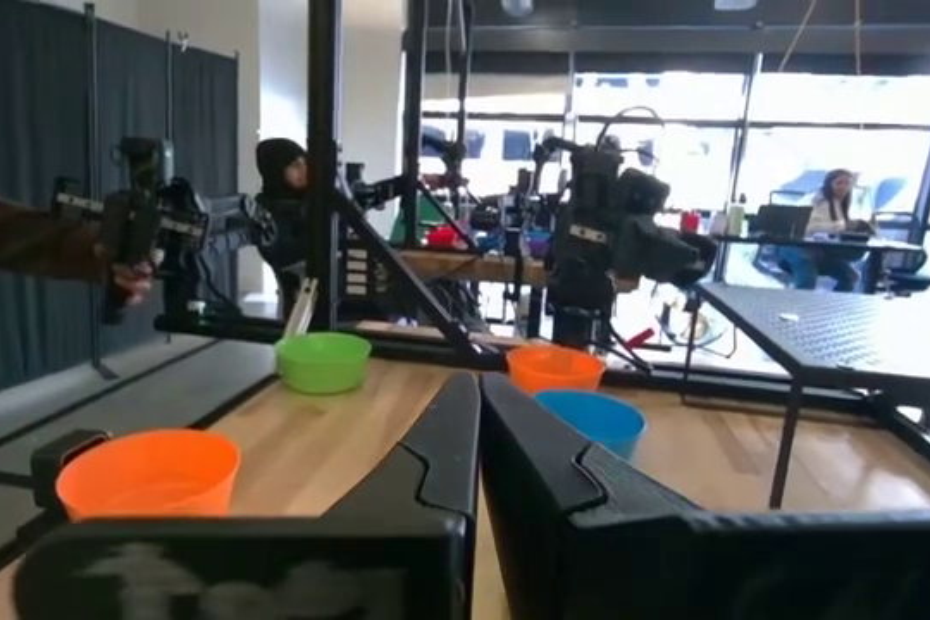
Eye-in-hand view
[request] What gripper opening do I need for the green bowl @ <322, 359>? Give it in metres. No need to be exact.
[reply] About 0.11 m.
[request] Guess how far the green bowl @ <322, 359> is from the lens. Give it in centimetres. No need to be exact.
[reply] 73 cm from the camera.
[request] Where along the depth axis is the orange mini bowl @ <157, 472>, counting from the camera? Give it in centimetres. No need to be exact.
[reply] Somewhere near 44 cm.
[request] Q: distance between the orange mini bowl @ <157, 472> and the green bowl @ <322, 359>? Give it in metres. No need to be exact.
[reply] Approximately 0.30 m.
